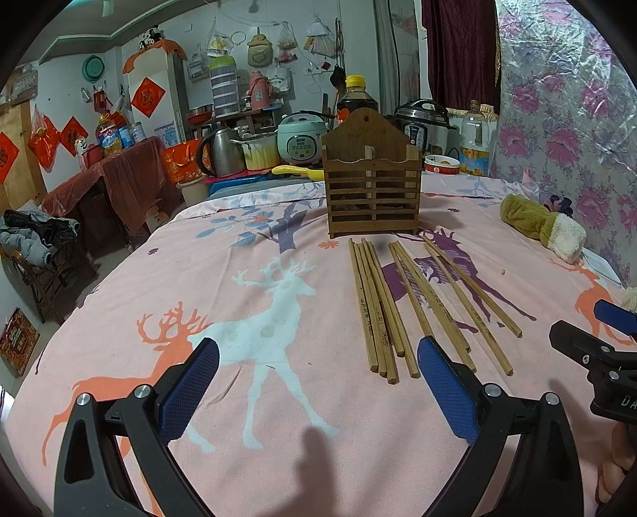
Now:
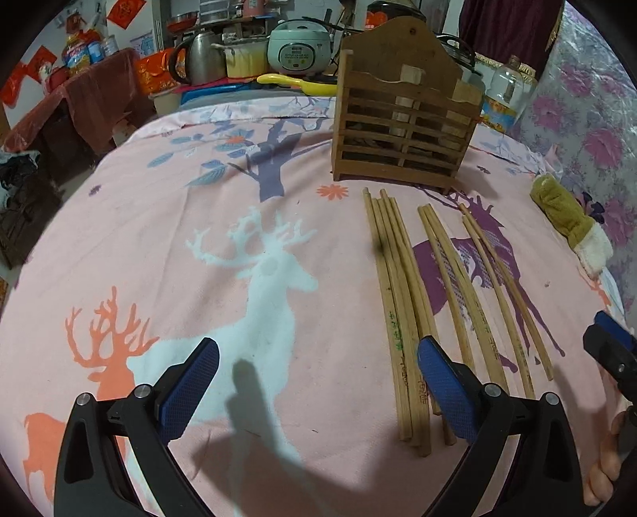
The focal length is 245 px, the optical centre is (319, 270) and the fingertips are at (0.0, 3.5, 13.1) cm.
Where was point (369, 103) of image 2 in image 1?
[342, 180]
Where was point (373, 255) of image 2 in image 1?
[353, 274]
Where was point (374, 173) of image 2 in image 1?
[357, 228]
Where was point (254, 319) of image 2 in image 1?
[276, 310]
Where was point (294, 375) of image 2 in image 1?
[299, 335]
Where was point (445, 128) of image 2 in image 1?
[402, 184]
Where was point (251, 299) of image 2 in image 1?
[274, 300]
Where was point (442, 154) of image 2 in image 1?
[403, 203]
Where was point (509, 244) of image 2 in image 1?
[467, 254]
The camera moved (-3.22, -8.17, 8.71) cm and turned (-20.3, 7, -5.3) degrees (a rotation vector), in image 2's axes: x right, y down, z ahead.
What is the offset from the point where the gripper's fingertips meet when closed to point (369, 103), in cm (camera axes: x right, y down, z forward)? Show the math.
Same point in image 1: (342, 180)
Lens distortion: too large to triangulate
Depth by eye ≈ 17.9 cm
Right of the camera ≈ 4.5 cm
Down from the camera ≈ -15.1 cm
From the fingertips = (right, down, depth) - fingertips = (4.5, -15.1, 17.9) - (0.0, 3.5, 13.1) = (4.5, -18.6, 4.8) cm
Between the fingers? no
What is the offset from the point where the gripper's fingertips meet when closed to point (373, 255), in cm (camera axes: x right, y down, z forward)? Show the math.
Same point in image 1: (353, 274)
Lens distortion: small
With the camera's turn undone = (353, 274) rotated by (20.3, -7, 5.3) degrees = (327, 186)
Shift in y = 186 - 255 = -69 px
Pixels from centre = 186 - 270 = -84 px
Depth = (focal length × move down - pixels from centre × move ahead) / shift = (245 × (-8.17) - (-84) × 8.71) / (-69) = (-2001.65 - (-731.64)) / (-69) = -1270.01 / (-69) = 18.4 cm
Right of the camera = (x - centre x) × depth / focal length = (373 - 319) × 18.4 / 245 = 4.1 cm
Down from the camera = (y - centre y) × depth / focal length = (255 - 270) × 18.4 / 245 = -1.1 cm
From the fingertips = (right, down, depth) - fingertips = (4.1, -1.1, 18.4) - (0.0, 3.5, 13.1) = (4.1, -4.6, 5.3) cm
Between the fingers? no
